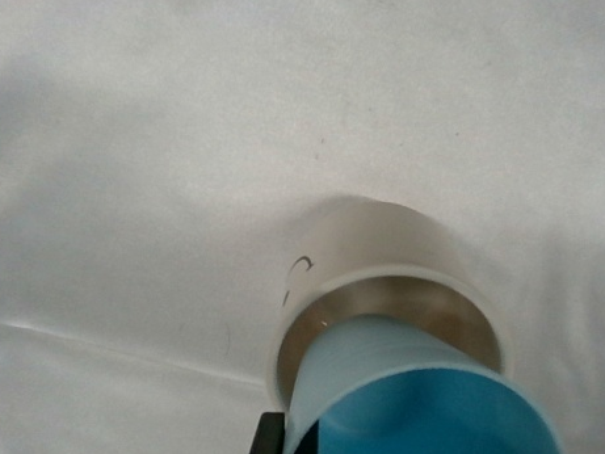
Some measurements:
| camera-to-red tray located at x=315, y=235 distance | not found |
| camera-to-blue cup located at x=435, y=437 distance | 7.3 in |
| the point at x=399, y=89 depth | 10.2 in |
